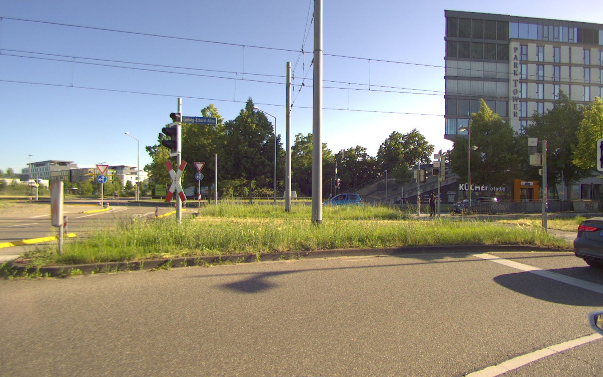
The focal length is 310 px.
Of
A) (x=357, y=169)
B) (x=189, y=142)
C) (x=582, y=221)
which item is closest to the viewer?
(x=582, y=221)

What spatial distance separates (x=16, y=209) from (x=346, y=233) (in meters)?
17.8

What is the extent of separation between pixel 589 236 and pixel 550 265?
3.41ft

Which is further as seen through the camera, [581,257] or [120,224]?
[120,224]

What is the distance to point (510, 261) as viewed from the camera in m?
6.27

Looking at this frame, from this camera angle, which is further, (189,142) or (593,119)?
(189,142)

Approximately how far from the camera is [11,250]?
20.2ft

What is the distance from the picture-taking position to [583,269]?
5.91m

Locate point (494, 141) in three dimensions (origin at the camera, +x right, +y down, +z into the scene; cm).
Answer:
(2025, -500, 3281)

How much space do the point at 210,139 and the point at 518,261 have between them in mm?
40181

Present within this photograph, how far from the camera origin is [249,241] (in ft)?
21.2

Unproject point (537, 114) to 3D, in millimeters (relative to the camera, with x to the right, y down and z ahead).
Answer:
(27048, -8461, 35759)

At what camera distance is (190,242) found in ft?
20.5

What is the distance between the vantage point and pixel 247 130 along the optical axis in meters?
35.9

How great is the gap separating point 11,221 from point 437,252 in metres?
14.2

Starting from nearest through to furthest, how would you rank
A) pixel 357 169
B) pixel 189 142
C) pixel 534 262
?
pixel 534 262 < pixel 189 142 < pixel 357 169

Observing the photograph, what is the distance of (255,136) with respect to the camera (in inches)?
1416

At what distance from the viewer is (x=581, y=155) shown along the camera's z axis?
23.7 m

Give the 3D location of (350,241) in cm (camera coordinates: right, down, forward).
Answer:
(106, 112, 712)

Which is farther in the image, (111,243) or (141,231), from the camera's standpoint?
(141,231)

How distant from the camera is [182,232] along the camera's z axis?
6506mm

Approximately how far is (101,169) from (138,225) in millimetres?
20609

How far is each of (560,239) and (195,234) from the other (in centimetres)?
717
